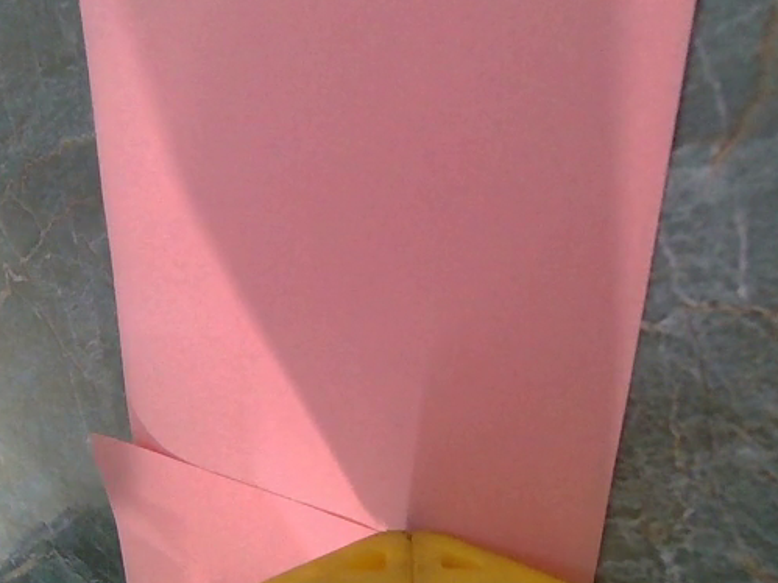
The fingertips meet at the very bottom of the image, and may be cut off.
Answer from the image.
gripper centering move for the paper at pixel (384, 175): left by 0.005 metres / up by 0.055 metres
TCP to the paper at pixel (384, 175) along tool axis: 0.014 metres
